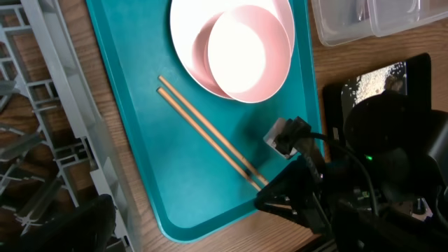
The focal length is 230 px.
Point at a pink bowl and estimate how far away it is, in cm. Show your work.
Pixel: (249, 52)
Endpoints: (208, 54), (290, 54)
Apparent size = 290 − 208 = 82 px
Physical size ≈ 11.3 cm
Distance from the camera = focal length × physical size ÷ apparent size = 230 × 11.3 ÷ 82 = 31.7 cm
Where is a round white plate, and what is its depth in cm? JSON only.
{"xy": [194, 14], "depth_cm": 28.8}
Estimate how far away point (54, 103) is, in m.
0.24
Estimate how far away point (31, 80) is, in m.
0.23
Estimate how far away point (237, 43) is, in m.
0.32
